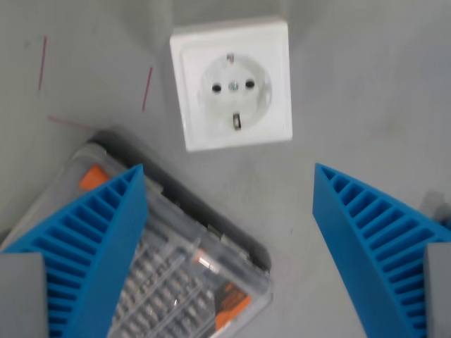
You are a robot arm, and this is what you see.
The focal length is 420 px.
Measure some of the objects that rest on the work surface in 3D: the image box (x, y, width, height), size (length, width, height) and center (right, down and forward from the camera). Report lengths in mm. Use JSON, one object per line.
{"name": "white power socket", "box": [171, 18, 121, 133], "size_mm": [64, 60, 49], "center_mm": [4, -52, 249]}

